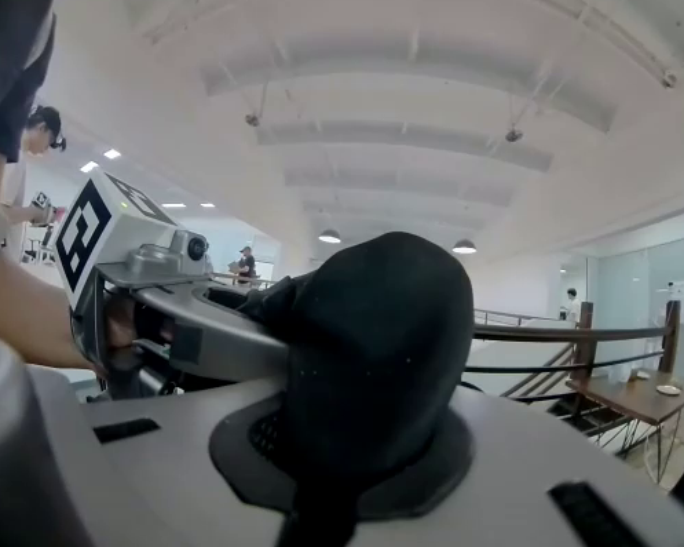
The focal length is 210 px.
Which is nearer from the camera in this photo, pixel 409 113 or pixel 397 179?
pixel 409 113

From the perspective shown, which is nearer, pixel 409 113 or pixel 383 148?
pixel 409 113

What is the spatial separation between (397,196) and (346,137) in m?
1.869

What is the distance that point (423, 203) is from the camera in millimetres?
4562

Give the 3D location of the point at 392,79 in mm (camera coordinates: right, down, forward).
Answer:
(572, -2263, 1817)

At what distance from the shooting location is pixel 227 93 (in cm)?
209.9

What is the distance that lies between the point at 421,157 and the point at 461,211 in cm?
194.1

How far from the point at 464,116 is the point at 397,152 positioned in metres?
1.375

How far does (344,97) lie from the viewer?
229.0cm

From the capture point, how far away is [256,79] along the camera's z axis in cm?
189.0

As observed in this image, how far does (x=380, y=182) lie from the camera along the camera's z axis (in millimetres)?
4306

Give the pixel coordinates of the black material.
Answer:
(379, 328)

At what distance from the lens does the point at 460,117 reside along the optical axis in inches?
87.18

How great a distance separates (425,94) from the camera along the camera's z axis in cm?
195.3

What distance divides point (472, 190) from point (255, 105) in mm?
4272

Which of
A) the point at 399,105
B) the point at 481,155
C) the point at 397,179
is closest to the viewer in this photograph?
the point at 399,105

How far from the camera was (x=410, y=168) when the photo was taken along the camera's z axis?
12.025ft

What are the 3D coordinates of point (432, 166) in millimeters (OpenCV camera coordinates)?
(1708, -2027, 3426)
